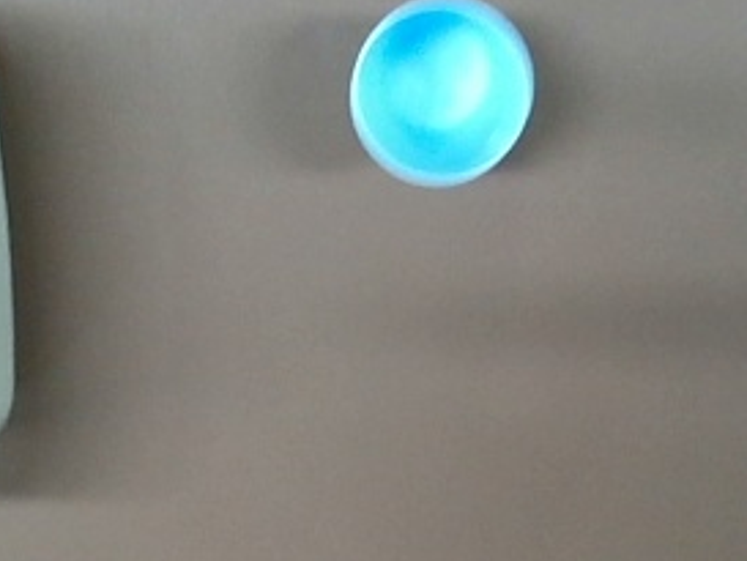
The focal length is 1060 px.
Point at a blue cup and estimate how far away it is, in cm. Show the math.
Position in the image: (447, 69)
Endpoints: (351, 90), (532, 90)
Size in the image = 532 - 351 = 181 px
Real size ~ 8.0 cm
Distance from the camera = focal length * real size / size in the image = 1060 * 8.0 / 181 = 46.9 cm
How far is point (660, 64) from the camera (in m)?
0.53
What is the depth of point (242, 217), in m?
0.56
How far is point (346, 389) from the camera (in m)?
0.59
